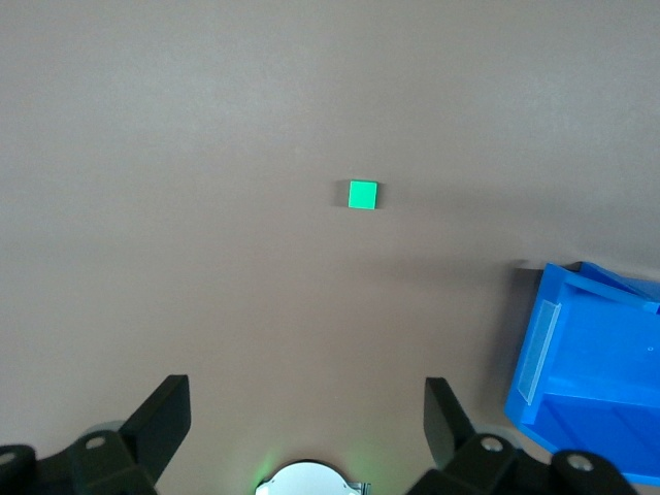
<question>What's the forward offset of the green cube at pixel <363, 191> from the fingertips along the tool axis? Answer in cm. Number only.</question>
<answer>38.6</answer>
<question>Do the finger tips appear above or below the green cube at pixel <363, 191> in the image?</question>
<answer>Below.</answer>
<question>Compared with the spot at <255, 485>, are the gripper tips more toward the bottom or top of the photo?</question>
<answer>Top.</answer>
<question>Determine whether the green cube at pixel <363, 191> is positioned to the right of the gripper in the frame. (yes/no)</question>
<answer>Yes.</answer>
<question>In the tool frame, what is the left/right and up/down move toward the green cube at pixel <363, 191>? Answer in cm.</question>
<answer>5.0 to the right and 11.0 up</answer>
